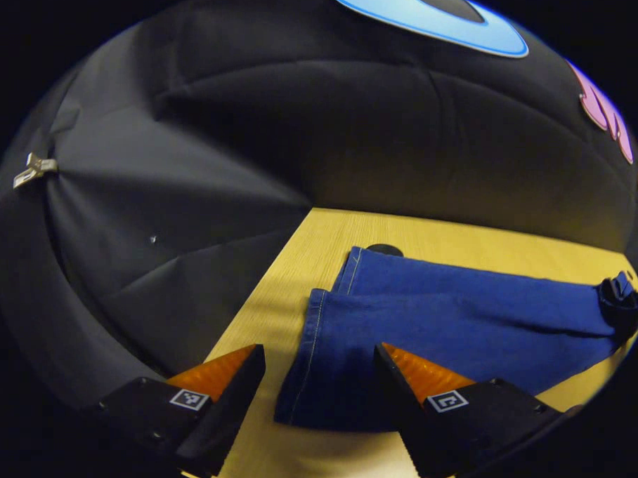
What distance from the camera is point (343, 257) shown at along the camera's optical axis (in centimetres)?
32.4

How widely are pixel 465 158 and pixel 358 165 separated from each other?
16.5 cm

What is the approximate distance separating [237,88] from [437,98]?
26.2 cm

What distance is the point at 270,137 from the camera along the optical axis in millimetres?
298

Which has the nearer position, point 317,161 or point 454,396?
point 454,396

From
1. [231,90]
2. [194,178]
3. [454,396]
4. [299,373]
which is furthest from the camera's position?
[194,178]

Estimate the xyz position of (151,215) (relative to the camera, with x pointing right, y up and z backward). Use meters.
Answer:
(-0.306, 0.051, -0.330)

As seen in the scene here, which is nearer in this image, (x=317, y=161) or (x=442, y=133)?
(x=442, y=133)

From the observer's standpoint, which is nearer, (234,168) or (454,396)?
(454,396)

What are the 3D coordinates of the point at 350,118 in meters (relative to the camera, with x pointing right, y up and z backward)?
(0.039, 0.178, -0.257)

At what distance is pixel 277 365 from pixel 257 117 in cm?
34.2

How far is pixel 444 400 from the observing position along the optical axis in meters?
0.059

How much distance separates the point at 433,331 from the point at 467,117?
0.971ft

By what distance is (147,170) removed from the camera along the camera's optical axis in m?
0.292

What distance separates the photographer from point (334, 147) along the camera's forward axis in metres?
0.303

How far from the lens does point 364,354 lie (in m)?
0.177

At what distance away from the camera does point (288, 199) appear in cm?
41.5

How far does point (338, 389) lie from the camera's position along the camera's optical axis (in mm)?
147

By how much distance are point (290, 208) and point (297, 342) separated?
0.296 meters

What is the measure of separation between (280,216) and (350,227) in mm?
141

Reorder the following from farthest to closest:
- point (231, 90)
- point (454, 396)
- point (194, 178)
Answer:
point (194, 178) > point (231, 90) > point (454, 396)

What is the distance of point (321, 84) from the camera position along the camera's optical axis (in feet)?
0.720

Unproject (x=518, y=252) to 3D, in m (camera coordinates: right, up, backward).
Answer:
(0.378, -0.024, -0.307)
